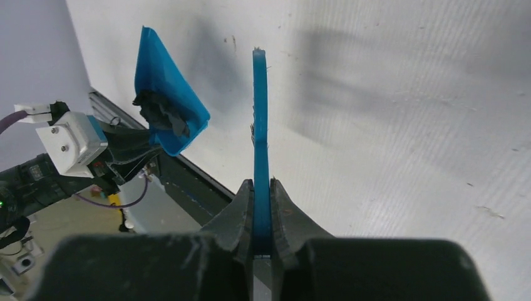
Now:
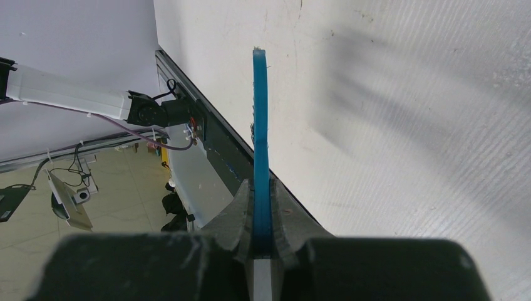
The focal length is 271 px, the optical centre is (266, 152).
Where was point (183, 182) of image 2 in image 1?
[142, 221]
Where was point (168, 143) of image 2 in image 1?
[119, 188]
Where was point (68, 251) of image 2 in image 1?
on the gripper
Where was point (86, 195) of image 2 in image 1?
[30, 261]
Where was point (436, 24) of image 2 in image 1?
[345, 59]
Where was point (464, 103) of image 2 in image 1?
[378, 116]
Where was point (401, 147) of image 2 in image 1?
[341, 155]
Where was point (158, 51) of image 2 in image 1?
[91, 93]
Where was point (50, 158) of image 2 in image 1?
out of view
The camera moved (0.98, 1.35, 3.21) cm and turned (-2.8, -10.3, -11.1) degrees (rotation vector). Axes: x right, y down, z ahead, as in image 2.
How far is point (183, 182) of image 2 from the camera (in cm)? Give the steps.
In image 1: (142, 221)
Lens distortion: small
With the camera's turn undone = (142, 221) rotated by (2.8, 10.3, 11.1) degrees = (189, 184)
Disparity in x = 189 − 183 = 6 px, too small to triangulate
Depth ≈ 99.1 cm
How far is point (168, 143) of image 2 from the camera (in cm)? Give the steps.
In image 1: (119, 188)
Lens distortion: small
With the camera's turn undone = (119, 188) rotated by (2.8, 10.3, 11.1) degrees = (175, 150)
Disparity in x = 175 − 168 = 7 px, too small to triangulate
Depth ≈ 102.1 cm
